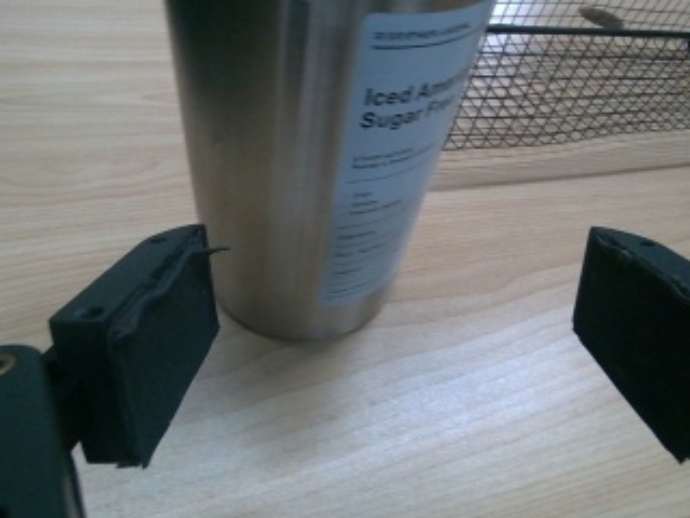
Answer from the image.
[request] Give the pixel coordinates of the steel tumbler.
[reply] (326, 152)
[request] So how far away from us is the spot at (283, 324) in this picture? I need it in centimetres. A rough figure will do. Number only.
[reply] 18
